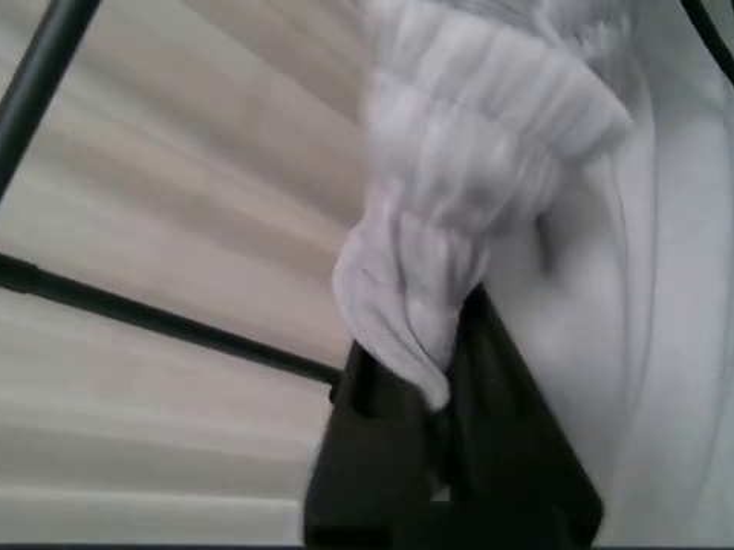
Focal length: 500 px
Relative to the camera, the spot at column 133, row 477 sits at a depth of 115.7 cm.
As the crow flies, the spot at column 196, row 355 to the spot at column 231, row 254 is 24.4 cm.
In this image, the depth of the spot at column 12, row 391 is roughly 96.1 cm.
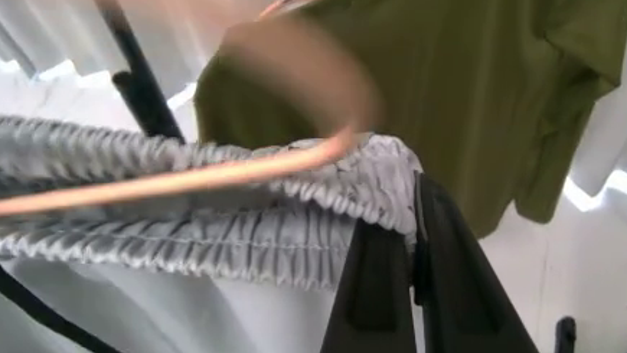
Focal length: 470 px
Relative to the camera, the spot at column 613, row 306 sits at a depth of 107.9 cm.
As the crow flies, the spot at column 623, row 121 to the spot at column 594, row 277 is 40.9 cm.
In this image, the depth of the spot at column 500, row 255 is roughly 119.2 cm.
